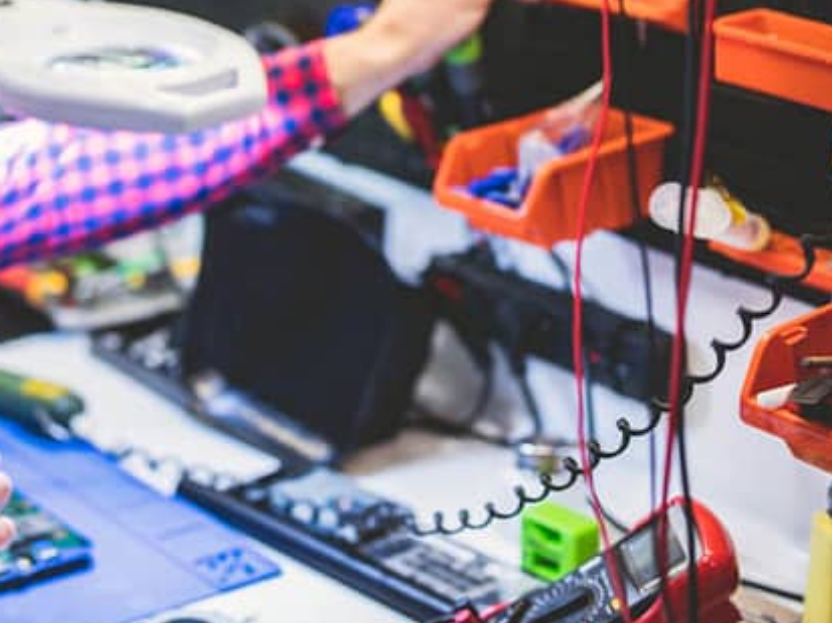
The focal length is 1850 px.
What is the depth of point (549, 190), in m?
1.608
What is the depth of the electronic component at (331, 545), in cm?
160.2
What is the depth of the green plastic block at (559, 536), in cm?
155.1
